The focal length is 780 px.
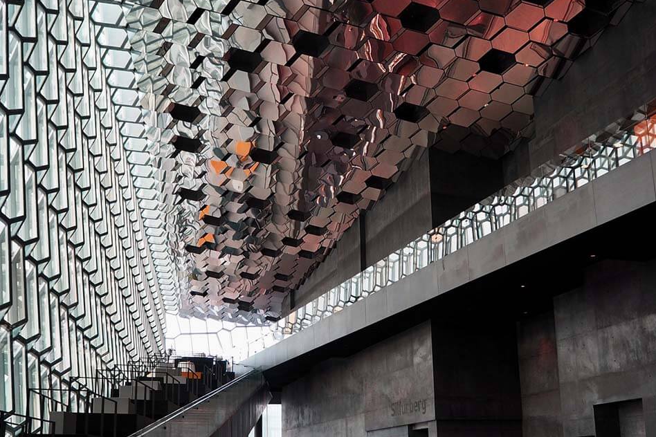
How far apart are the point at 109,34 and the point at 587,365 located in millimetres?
17085

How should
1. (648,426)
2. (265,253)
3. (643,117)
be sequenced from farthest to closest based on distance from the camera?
(265,253)
(648,426)
(643,117)

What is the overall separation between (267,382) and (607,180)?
26.5 meters

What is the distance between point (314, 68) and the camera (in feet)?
65.6

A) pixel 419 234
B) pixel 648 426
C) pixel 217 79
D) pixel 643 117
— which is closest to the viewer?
pixel 643 117

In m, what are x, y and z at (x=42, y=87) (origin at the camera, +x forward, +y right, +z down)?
(18.89, -6.88, -3.16)

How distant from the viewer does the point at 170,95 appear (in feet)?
75.2

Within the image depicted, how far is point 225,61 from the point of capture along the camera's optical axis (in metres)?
20.1

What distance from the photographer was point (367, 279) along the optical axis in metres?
25.4

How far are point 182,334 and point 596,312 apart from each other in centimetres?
5320

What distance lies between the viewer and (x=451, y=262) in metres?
20.1

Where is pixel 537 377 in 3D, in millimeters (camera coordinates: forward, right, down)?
(23623, 6359, 4824)

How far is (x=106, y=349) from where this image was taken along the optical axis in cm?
3040

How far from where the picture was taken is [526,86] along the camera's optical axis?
20941 mm

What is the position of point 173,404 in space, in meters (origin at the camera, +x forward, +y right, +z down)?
(17.20, -3.40, 4.08)

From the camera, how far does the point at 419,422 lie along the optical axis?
24499 mm

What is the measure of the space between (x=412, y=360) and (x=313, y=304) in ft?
20.4

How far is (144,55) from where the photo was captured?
844 inches

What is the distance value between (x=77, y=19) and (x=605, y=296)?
15.7 metres

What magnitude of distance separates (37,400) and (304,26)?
35.4ft

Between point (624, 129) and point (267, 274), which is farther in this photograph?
point (267, 274)

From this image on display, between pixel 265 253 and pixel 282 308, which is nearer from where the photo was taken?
pixel 265 253

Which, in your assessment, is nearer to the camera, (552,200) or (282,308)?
(552,200)
